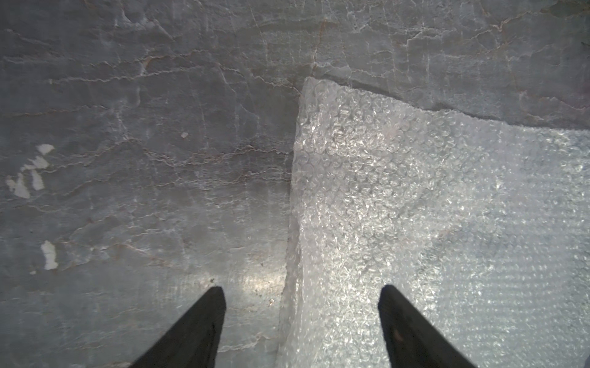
The camera sees the bubble wrap seen at (439, 203) at a depth of 20.0 centimeters.
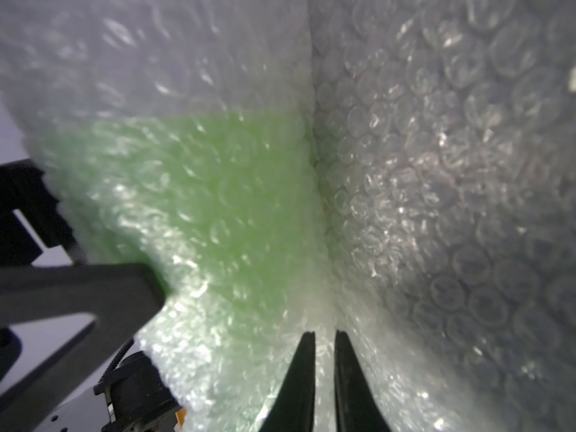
The camera sees the bubble wrap seen at (489, 131) at a depth of 5.7 centimeters.
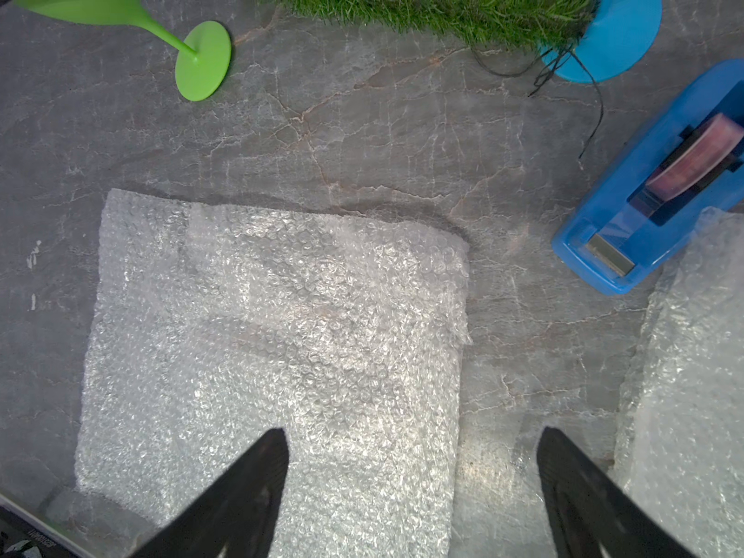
The camera sees the blue tape dispenser seen at (731, 129) at a depth of 14.4 centimeters.
